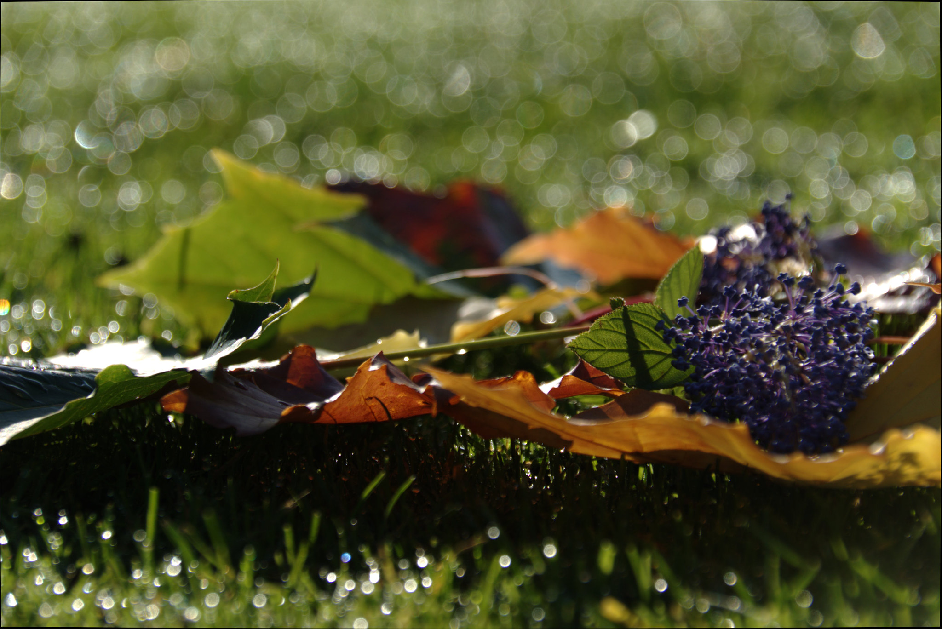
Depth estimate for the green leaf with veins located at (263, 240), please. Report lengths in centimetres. 50.5
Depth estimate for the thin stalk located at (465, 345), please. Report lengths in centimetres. 40.2
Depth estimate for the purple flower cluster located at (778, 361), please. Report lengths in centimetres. 35.9
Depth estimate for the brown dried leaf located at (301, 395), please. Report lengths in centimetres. 38.8
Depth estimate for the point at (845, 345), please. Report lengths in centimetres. 36.2
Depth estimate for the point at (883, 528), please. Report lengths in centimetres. 34.8
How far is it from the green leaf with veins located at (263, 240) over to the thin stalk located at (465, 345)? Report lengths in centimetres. 13.5
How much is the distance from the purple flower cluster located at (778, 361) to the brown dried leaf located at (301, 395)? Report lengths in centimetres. 13.9
